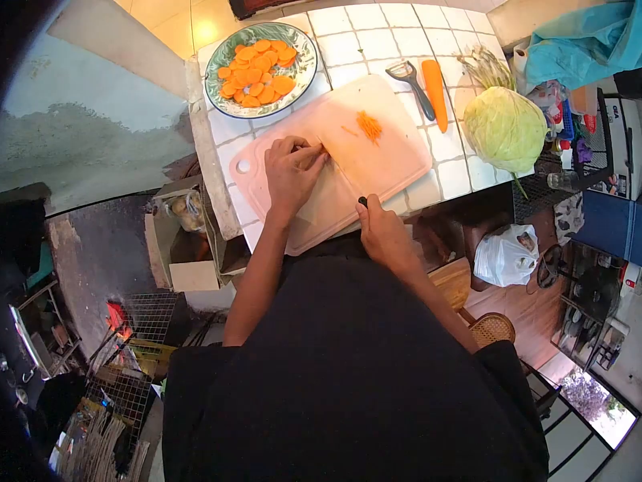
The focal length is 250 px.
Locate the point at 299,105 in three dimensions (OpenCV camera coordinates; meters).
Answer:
(-0.047, -0.252, 0.413)

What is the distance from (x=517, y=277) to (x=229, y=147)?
1.276 metres

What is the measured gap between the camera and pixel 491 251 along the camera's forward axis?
992 millimetres

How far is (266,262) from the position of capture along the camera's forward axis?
0.383m

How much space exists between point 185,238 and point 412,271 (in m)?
0.843

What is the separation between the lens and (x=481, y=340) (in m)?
0.927

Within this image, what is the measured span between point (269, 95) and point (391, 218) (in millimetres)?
319

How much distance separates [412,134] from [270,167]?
27.6 centimetres

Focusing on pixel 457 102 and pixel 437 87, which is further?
pixel 457 102

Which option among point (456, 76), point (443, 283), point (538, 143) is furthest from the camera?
point (443, 283)

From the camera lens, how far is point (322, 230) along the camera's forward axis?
1.556 ft

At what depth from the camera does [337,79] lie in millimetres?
404

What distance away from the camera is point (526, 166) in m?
0.360

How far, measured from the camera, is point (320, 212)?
466 millimetres

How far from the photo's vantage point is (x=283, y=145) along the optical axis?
392 millimetres

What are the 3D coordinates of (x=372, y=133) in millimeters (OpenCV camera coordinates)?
(91, -202, 425)

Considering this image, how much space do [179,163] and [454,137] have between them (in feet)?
3.193

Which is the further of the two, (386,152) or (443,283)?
(443,283)

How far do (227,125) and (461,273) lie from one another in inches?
47.10

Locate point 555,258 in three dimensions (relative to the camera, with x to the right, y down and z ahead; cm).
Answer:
(236.4, 18.1, 166.1)

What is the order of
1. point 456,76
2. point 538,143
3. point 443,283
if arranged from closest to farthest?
1. point 538,143
2. point 456,76
3. point 443,283

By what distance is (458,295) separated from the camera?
45.43 inches
